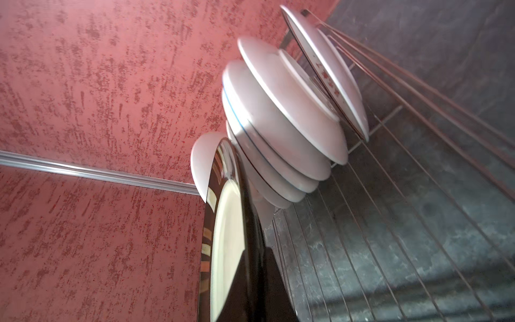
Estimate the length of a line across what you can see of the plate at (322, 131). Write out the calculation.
Physical size ≈ 17.3 cm
Opposite edges: (243, 37), (346, 161)
Size in pixels = √((346 − 243)² + (161 − 37)²) = 161 px
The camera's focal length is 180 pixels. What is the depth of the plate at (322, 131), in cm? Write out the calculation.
Distance = focal length × physical size / size in pixels = 180 × 17.3 / 161 = 19.3 cm
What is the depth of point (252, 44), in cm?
19.0
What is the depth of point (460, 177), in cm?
17.6
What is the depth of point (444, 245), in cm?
17.6
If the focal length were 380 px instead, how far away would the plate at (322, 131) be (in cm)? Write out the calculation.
Distance = focal length × physical size / size in pixels = 380 × 17.3 / 161 = 40.8 cm
